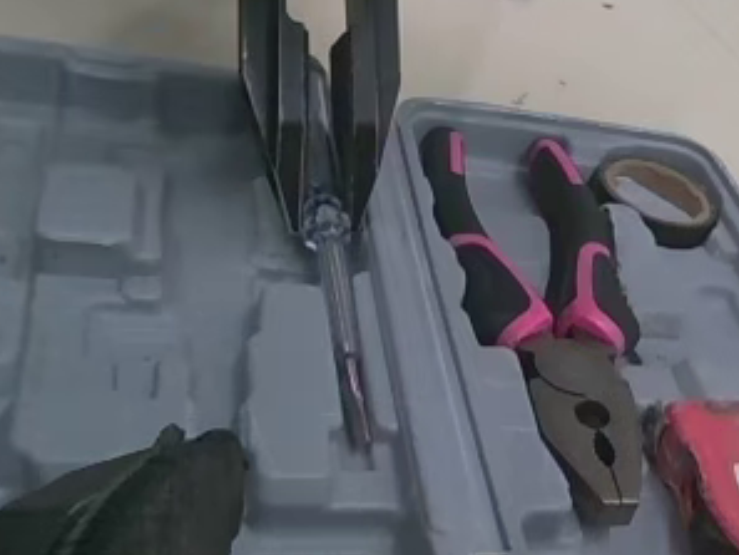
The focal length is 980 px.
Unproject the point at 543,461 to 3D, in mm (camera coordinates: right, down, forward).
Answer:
(39, 41, 217)

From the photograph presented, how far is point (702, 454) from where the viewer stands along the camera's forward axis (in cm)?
22.0

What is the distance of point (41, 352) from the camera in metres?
0.22

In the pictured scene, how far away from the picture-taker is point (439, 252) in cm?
26.8

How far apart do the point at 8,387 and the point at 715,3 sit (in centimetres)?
44.1

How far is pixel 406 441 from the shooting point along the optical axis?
214mm

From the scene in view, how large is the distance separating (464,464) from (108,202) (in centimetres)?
11.0

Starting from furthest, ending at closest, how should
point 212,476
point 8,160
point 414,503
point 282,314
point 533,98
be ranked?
point 533,98 → point 8,160 → point 282,314 → point 414,503 → point 212,476

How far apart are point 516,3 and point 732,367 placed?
250 mm

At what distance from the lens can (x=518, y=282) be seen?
10.21 inches

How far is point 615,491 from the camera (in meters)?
0.21

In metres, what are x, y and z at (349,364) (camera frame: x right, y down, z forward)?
(-0.004, 0.020, 0.231)

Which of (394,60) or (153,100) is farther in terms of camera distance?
(153,100)

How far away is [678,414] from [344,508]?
0.09 metres

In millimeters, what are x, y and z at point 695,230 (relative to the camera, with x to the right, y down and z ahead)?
(106, -16, 311)

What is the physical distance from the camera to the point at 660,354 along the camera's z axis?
26.3 cm

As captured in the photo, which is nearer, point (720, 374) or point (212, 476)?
point (212, 476)

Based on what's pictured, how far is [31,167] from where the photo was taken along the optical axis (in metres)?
0.28

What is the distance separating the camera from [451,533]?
0.636ft

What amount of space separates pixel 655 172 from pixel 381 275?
132mm

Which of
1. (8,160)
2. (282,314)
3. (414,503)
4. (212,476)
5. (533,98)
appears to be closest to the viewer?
(212,476)

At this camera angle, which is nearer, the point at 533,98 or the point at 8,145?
the point at 8,145

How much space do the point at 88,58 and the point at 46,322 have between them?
10.2 cm
